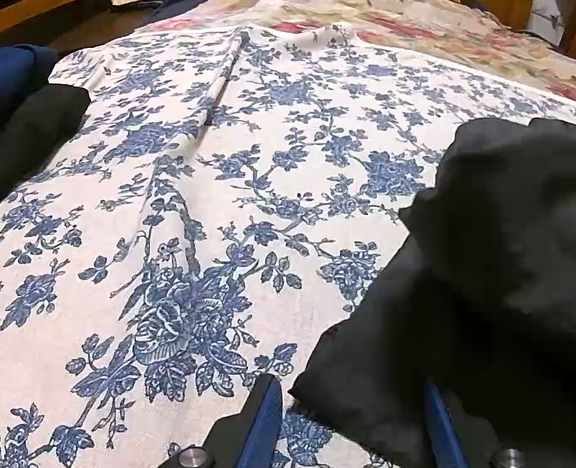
depth reading for point column 431, row 349 - 110 millimeters
depth reading for point column 276, row 335 - 140 millimeters
depth reading for point column 436, row 399 - 91 millimeters
depth reading for point column 305, row 404 - 113 millimeters
depth reading for point column 336, row 111 - 345 millimeters
depth reading for point column 560, row 408 - 92 millimeters
line length point column 436, row 399 to point column 431, row 349 - 22 millimeters
depth of point column 520, row 290 - 95 millimeters
